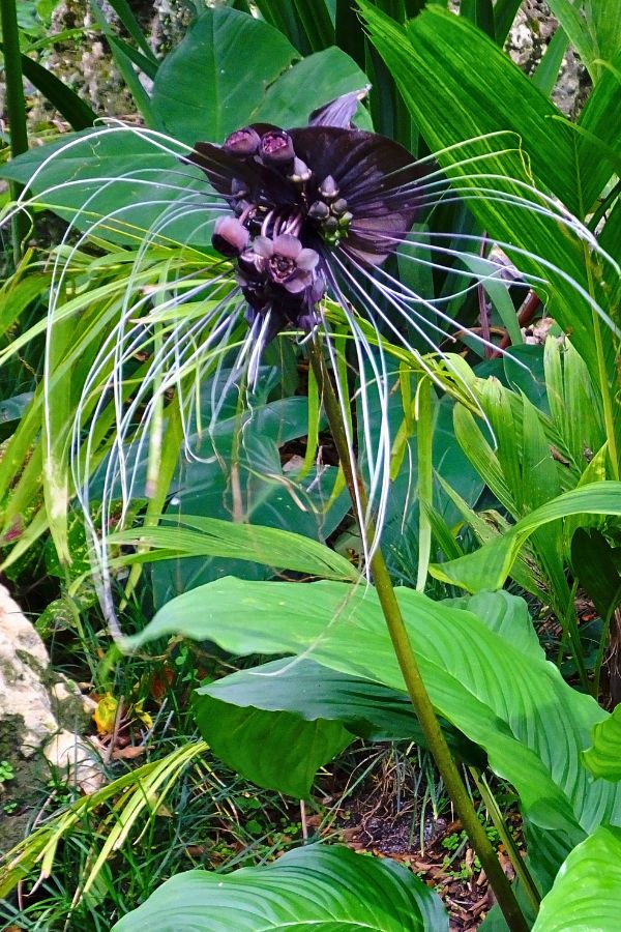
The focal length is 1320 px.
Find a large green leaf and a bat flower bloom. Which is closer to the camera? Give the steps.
Large green leaf: at (302, 720), depth ≈ 157.8 cm
Bat flower bloom: at (305, 209), depth ≈ 108.4 cm
Depths: 108.4 < 157.8
Closer: bat flower bloom
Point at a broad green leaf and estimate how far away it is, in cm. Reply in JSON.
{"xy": [500, 140], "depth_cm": 148.6}
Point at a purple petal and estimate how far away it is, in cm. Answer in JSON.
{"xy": [365, 184], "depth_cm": 110.6}
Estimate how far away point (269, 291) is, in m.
1.065
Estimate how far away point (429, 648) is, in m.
1.478
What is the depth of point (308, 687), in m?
1.475
